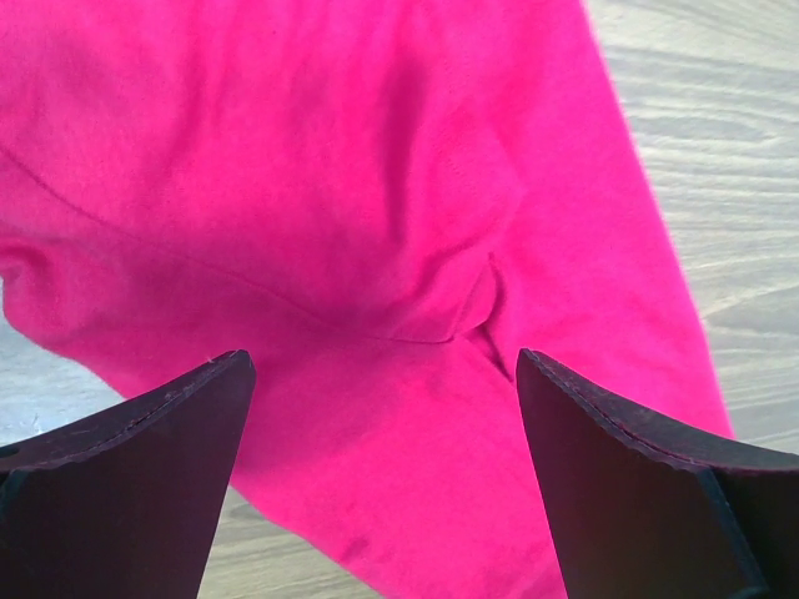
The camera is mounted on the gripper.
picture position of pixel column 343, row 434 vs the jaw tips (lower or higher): lower
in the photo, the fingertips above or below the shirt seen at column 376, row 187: below
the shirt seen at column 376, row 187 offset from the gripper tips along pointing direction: 6.5 centimetres
